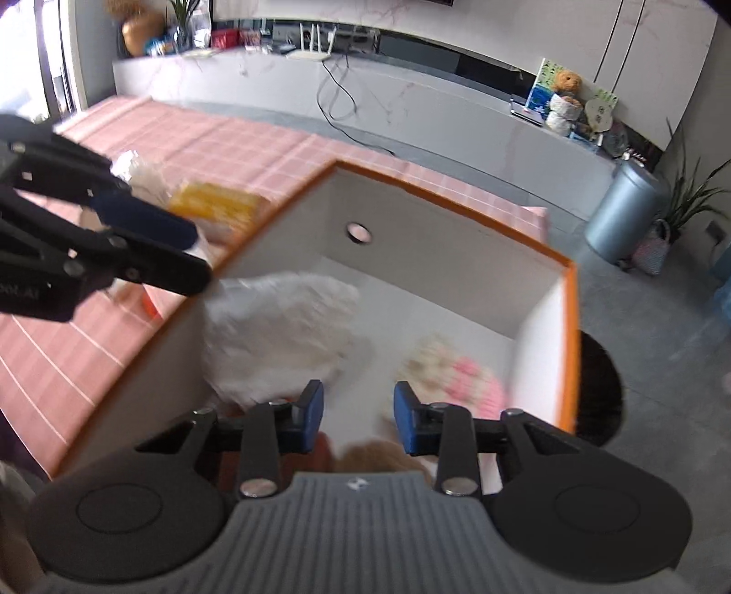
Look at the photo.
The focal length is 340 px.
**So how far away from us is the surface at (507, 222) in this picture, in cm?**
Approximately 43.5 cm

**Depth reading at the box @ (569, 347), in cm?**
Approximately 18.7 cm

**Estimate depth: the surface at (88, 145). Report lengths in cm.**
Approximately 47.3 cm

